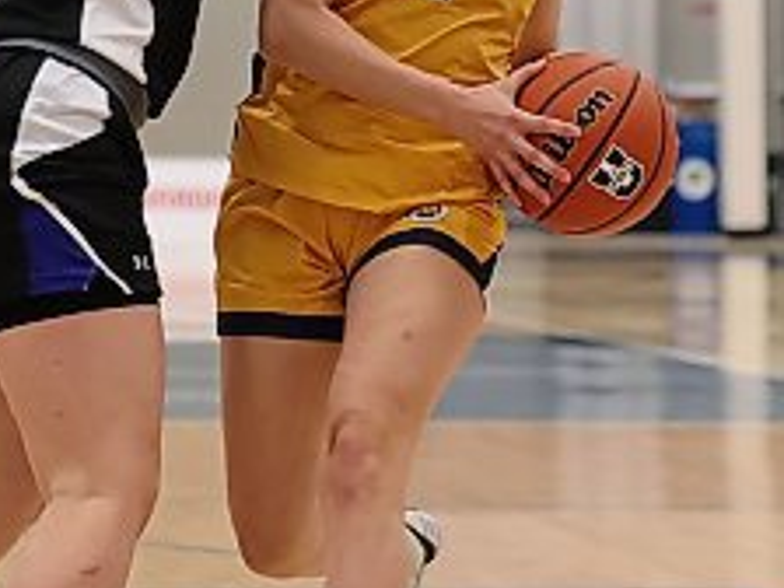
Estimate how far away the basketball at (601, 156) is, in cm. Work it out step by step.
Edges: (594, 53), (594, 235)
Real size ~ 24.5 cm
Size in the image = 235 - 53 = 182 px
Focal length ~ 3380 px
Distance = focal length * real size / size in the image = 3380 * 24.5 / 182 = 455.0 cm
